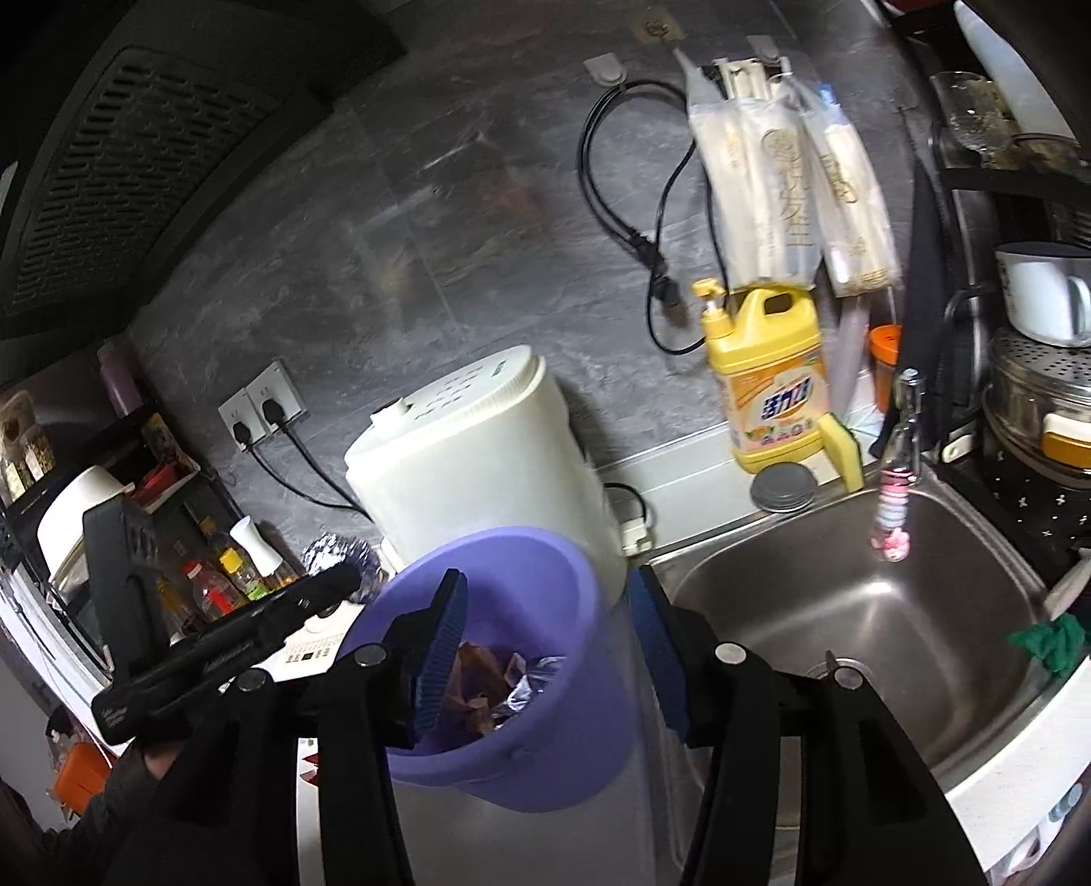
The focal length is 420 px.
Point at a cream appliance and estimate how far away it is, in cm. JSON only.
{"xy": [479, 450], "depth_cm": 31.0}
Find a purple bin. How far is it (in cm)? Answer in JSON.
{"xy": [536, 598], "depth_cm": 31.9}
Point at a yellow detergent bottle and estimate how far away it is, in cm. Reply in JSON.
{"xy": [767, 358], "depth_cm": 40.4}
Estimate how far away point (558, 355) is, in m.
0.50
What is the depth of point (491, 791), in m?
0.20
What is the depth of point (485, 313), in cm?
47.9
